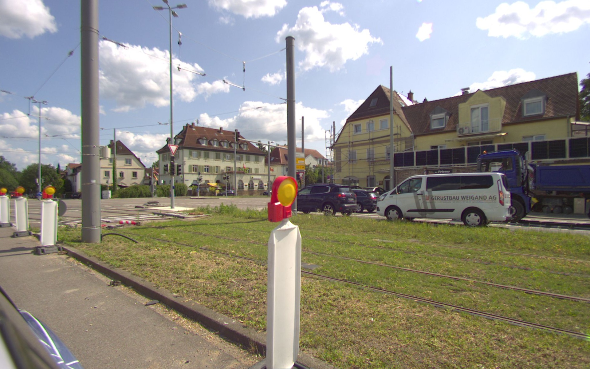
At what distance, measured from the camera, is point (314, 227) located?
11765mm

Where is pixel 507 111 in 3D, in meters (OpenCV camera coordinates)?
(17.66, -5.68, 24.94)

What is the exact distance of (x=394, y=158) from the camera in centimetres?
2555

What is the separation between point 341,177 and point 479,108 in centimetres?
1513

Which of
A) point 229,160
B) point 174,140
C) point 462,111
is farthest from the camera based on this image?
point 229,160

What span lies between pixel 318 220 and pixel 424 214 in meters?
4.13

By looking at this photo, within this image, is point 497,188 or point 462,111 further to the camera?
point 462,111

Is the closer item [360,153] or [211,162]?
[360,153]

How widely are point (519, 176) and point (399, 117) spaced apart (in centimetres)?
1830

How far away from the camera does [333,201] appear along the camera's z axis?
49.0 ft

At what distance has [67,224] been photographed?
13.0 m

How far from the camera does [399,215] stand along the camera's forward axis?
12.6 metres

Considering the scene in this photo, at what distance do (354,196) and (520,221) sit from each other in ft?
23.3

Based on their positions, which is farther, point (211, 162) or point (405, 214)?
point (211, 162)

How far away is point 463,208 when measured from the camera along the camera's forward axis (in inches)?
438

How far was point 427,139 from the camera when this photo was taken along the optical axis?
1140 inches

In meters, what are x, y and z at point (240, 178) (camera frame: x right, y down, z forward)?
(-11.28, -1.16, 69.05)

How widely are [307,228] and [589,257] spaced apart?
7.67 m

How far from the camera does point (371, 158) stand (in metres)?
32.4

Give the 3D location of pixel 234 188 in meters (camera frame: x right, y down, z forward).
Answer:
(-12.37, 1.12, 67.85)

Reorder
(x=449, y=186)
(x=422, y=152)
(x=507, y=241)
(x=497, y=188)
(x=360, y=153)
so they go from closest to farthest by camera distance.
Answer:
(x=507, y=241), (x=497, y=188), (x=449, y=186), (x=422, y=152), (x=360, y=153)

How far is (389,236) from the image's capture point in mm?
9711

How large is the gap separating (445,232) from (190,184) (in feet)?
202
